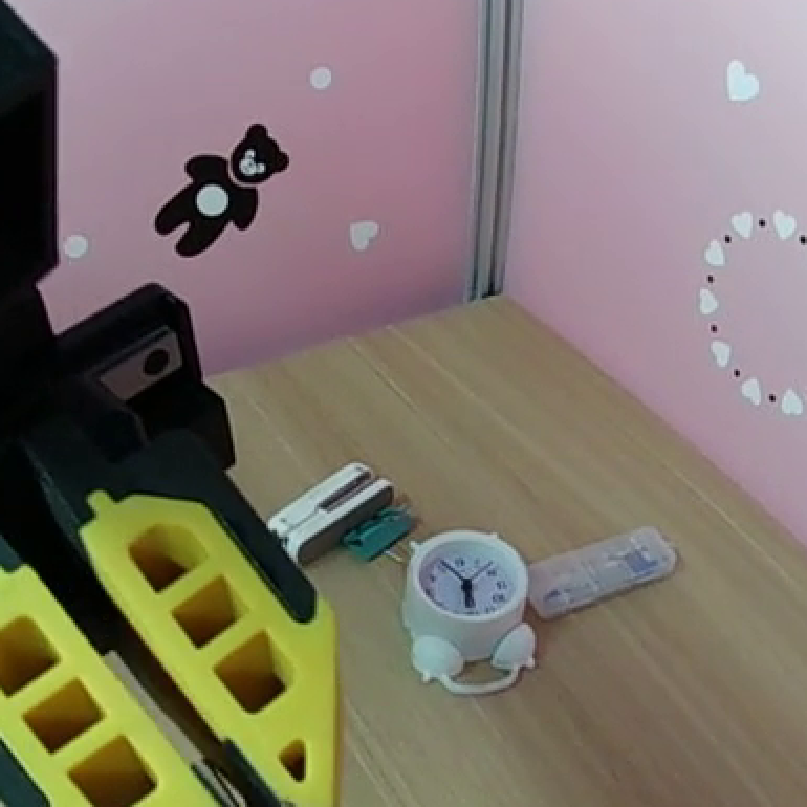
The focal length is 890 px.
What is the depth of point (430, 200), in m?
0.943
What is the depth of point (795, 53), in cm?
52.6
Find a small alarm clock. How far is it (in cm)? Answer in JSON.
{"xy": [468, 577], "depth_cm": 60.3}
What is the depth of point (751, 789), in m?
0.480
